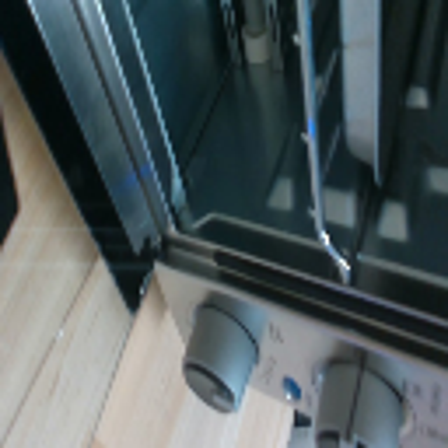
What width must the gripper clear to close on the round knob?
about 2.7 cm
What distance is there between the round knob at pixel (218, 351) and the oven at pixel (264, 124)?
about 8.4 cm
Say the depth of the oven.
about 20.9 cm
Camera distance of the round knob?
about 18.9 cm
